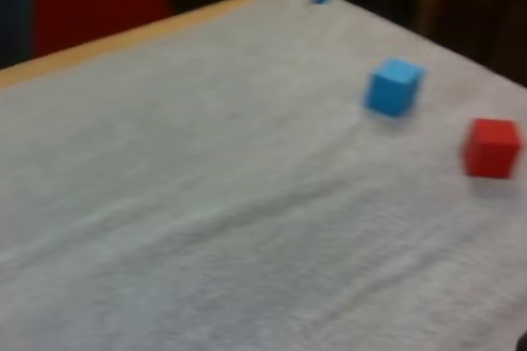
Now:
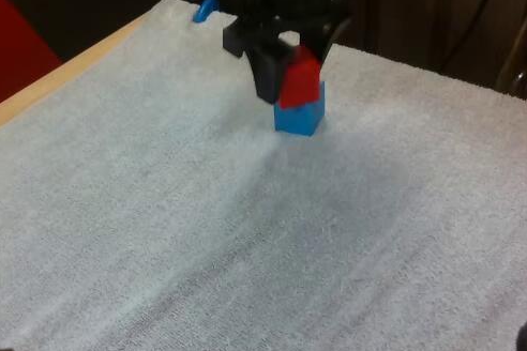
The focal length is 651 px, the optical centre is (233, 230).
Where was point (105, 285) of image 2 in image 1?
[173, 198]
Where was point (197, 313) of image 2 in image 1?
[249, 239]
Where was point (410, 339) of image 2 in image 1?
[442, 306]
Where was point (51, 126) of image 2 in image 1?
[159, 63]
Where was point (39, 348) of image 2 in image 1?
[103, 234]
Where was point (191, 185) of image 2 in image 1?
[271, 136]
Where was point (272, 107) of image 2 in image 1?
[367, 86]
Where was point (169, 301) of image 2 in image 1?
[227, 224]
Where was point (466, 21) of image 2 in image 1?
out of view
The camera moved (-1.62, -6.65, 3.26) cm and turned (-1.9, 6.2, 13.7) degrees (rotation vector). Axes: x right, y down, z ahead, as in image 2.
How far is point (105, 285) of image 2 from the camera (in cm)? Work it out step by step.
Same point in image 1: (173, 198)
Lens distortion: small
With the camera's turn undone = (173, 198) rotated by (1.9, -6.2, -13.7) degrees = (93, 200)
Shift in y = 200 - 285 = -85 px
Pixels from centre = 200 - 230 = -30 px
Depth = (focal length * move down - pixels from centre * move ahead) / shift = (651 * (-6.65) - (-30) * 3.26) / (-85) = (-4329.15 - (-97.8)) / (-85) = -4231.35 / (-85) = 49.8 cm
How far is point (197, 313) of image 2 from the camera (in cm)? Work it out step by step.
Same point in image 1: (249, 239)
Lens distortion: small
With the camera's turn undone = (249, 239) rotated by (1.9, -6.2, -13.7) degrees = (178, 222)
Shift in y = 222 - 313 = -91 px
Pixels from centre = 222 - 230 = -8 px
Depth = (focal length * move down - pixels from centre * move ahead) / shift = (651 * (-6.65) - (-8) * 3.26) / (-91) = (-4329.15 - (-26.08)) / (-91) = -4303.07 / (-91) = 47.3 cm
